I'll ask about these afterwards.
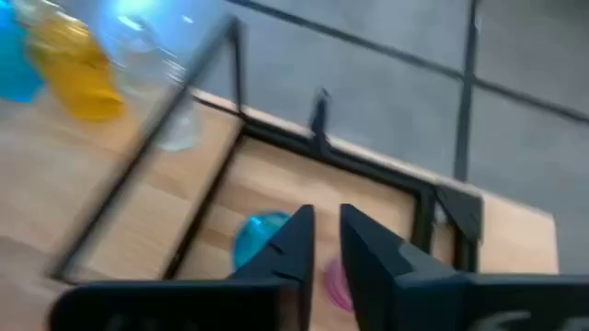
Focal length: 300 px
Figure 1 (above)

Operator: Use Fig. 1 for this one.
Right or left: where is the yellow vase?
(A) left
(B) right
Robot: A
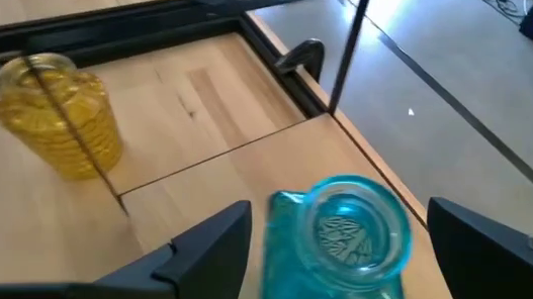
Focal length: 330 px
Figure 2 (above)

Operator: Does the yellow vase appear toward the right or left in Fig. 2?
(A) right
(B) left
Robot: B
